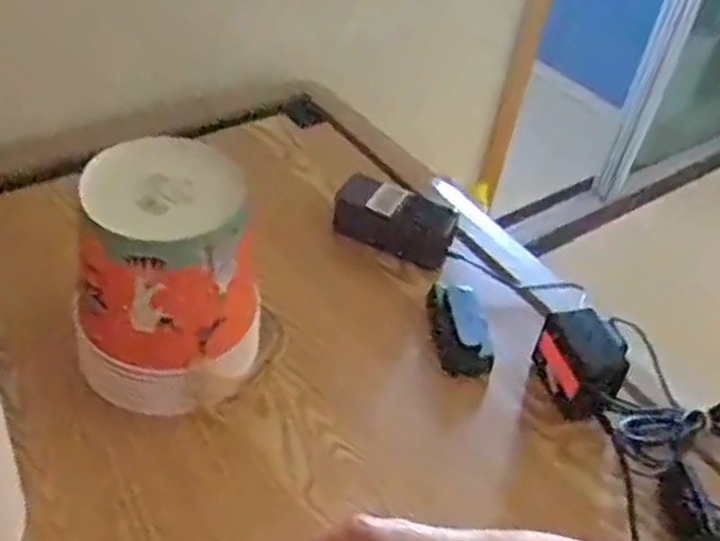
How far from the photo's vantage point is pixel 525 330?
86.3 cm

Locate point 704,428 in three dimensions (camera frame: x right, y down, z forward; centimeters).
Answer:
(31.2, 14.3, 78.6)

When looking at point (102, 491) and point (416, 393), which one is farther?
point (416, 393)

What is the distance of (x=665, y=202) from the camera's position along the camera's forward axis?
256.5cm

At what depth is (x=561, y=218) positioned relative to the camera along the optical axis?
236.5 centimetres

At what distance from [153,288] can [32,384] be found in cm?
17.8

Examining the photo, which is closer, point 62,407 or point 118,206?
point 118,206

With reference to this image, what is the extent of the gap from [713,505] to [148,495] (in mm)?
464

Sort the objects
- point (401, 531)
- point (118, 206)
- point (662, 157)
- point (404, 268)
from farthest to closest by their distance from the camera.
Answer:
point (662, 157) > point (404, 268) > point (118, 206) > point (401, 531)

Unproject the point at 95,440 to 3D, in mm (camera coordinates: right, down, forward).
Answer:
(-226, 145, 713)

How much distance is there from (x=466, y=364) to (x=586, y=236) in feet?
6.386

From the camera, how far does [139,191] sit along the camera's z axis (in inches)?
25.91

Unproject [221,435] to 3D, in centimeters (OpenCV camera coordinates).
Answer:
(-11.9, 14.1, 72.4)

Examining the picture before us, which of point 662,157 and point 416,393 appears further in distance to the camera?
point 662,157

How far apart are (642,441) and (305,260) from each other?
37.2 centimetres

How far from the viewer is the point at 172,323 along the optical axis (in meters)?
0.665

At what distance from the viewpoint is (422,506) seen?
0.704 metres

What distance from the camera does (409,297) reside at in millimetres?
903

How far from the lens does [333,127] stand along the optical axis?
1.082m

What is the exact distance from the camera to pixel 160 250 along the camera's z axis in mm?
625

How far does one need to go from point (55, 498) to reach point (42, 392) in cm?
10.9

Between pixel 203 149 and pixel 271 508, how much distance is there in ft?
0.978

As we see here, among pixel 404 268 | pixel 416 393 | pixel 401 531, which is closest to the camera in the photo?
pixel 401 531
